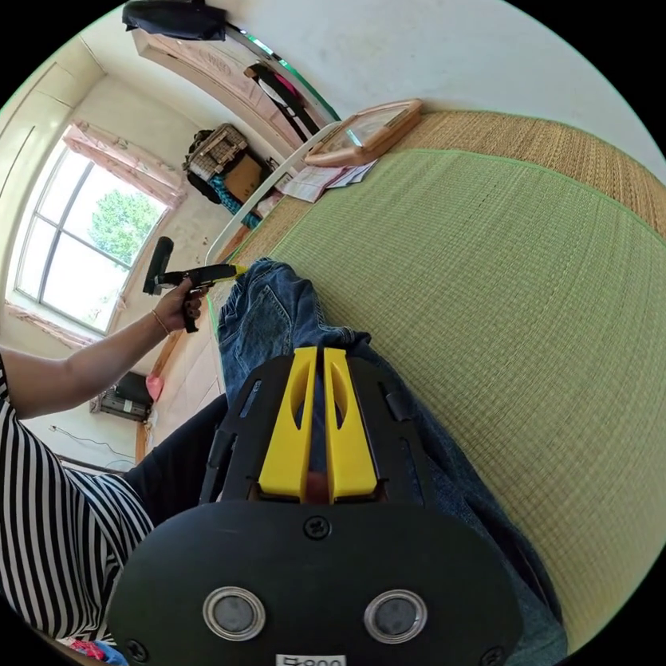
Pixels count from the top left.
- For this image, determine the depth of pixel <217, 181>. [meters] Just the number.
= 2.30
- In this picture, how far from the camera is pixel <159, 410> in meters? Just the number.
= 3.18
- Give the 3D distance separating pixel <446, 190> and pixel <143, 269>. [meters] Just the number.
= 4.36
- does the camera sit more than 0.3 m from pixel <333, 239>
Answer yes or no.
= Yes.
